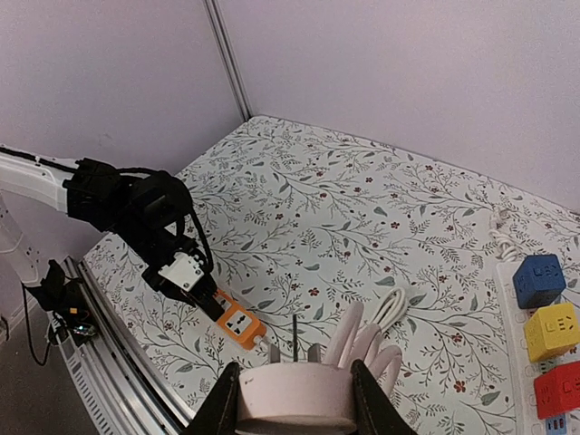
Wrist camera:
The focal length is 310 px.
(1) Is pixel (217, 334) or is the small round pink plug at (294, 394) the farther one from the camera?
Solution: Pixel (217, 334).
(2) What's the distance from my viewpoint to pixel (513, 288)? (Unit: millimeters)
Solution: 383 millimeters.
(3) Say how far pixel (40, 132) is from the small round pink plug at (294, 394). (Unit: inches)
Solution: 31.8 inches.
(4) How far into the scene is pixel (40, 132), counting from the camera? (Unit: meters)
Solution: 0.550 meters.
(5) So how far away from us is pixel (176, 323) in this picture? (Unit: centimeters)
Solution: 51.0 centimeters.
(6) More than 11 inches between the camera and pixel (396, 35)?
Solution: Yes.
